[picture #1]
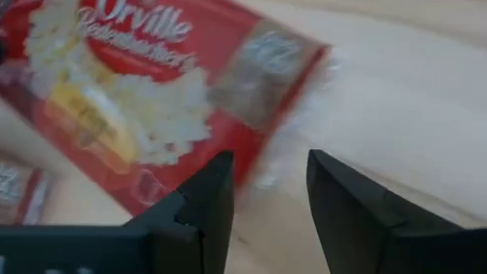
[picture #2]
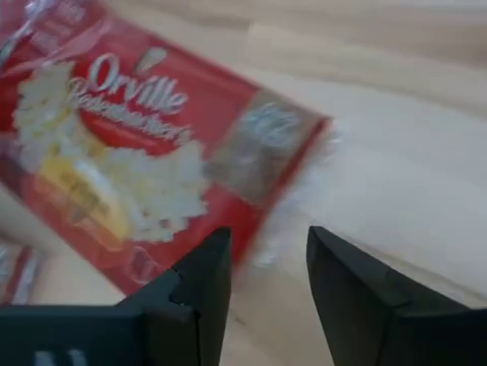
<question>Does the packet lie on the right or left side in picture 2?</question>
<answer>Left</answer>
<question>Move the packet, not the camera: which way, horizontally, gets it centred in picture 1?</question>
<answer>Right</answer>
